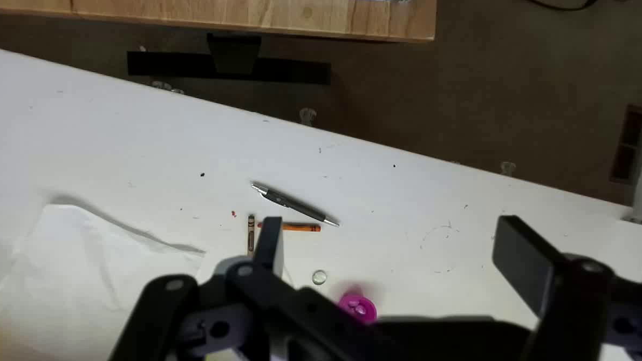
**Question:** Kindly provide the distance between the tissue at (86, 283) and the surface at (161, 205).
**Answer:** Approx. 13.9 cm.

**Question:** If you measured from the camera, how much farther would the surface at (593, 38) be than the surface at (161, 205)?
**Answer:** Approx. 98.8 cm.

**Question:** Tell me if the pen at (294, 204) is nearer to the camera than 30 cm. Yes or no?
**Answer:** No.

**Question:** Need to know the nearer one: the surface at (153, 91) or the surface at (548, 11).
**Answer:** The surface at (153, 91).

